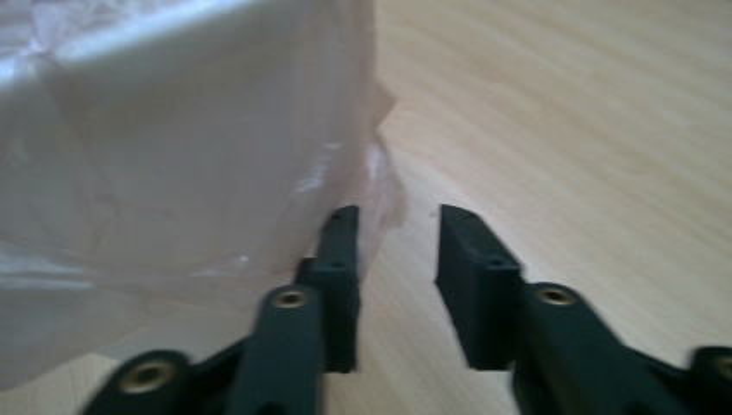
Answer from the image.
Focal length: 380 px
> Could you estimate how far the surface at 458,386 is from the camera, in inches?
6.5 in
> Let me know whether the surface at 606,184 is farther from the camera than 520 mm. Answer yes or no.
no
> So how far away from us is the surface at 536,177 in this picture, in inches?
9.0 in
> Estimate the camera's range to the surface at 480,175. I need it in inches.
9.2 in
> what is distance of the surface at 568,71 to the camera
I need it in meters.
0.288 m
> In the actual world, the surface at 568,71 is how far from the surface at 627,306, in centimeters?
19.0 cm
